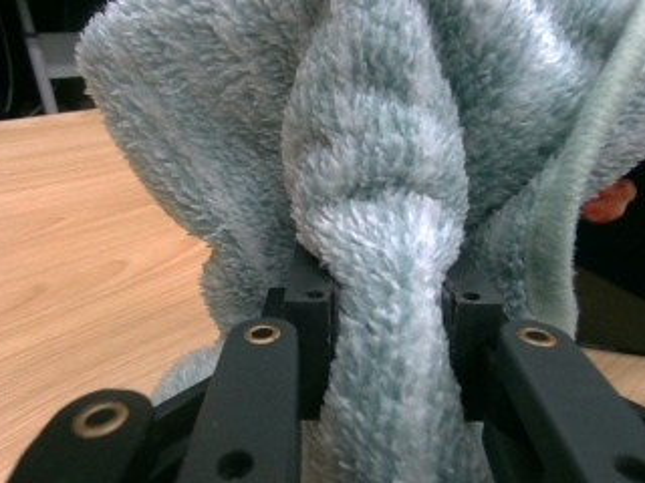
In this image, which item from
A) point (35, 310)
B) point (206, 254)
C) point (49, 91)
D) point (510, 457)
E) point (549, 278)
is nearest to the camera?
point (510, 457)

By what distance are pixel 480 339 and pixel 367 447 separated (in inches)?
1.07

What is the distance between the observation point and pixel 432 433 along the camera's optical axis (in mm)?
71

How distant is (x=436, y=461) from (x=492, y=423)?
0.01 metres

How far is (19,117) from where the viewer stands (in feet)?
5.38

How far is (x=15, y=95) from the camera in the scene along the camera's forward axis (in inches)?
62.46

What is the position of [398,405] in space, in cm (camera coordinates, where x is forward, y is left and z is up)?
(7.1, -1.2, -2.7)

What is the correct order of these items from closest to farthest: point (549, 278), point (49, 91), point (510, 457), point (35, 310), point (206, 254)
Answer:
point (510, 457) → point (549, 278) → point (35, 310) → point (206, 254) → point (49, 91)

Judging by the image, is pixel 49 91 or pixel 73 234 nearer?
pixel 73 234

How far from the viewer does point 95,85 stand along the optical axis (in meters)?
0.09

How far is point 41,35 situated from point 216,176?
175.6 centimetres

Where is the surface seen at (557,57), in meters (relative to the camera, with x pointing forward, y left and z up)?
(0.080, -0.044, 0.034)

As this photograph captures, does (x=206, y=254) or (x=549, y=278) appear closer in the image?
(x=549, y=278)

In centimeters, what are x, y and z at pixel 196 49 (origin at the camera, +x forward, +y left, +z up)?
(8.6, 2.5, 3.8)

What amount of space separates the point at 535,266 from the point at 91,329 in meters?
0.21

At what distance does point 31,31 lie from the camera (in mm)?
1415

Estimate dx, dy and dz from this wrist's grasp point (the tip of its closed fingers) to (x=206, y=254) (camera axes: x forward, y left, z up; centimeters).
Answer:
(15.8, 8.3, -0.1)

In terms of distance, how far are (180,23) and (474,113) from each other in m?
0.06

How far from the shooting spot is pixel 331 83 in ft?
0.26

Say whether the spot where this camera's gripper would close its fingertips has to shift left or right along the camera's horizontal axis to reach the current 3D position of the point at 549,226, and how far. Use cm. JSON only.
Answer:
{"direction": "right", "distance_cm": 3.3}

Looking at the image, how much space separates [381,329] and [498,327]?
2.1 centimetres

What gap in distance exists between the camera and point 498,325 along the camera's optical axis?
0.08 metres

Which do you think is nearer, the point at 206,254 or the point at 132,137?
the point at 132,137

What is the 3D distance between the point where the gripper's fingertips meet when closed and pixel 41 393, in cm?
16.2

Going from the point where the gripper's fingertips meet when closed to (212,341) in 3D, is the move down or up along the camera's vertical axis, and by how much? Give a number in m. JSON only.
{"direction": "down", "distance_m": 0.042}

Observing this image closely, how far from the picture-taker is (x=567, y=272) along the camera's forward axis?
0.286ft

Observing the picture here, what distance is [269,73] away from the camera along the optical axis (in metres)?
0.09
